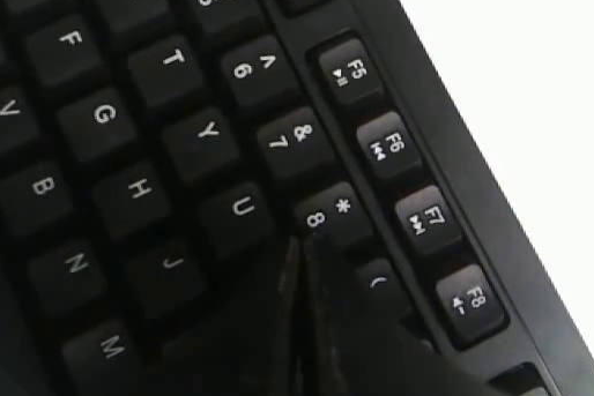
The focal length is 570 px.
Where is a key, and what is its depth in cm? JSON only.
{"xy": [67, 279], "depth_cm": 12.3}
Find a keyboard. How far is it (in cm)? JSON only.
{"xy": [172, 83], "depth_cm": 13.0}
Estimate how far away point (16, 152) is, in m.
0.127
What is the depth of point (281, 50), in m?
0.132
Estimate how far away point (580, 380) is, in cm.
12.2
